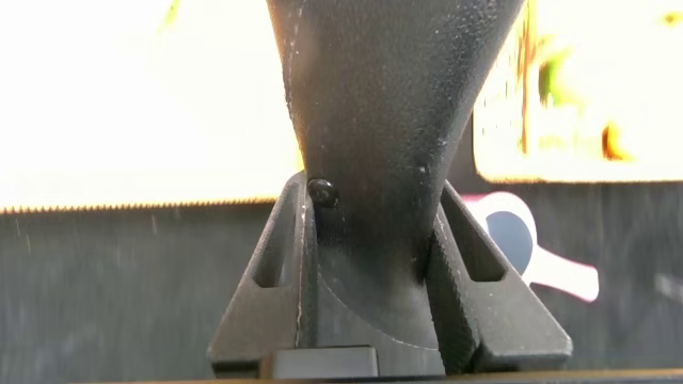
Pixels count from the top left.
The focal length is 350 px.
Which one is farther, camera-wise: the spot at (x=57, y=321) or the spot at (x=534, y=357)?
the spot at (x=57, y=321)
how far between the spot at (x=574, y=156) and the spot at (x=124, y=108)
17.3 inches
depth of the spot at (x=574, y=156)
15.2 inches
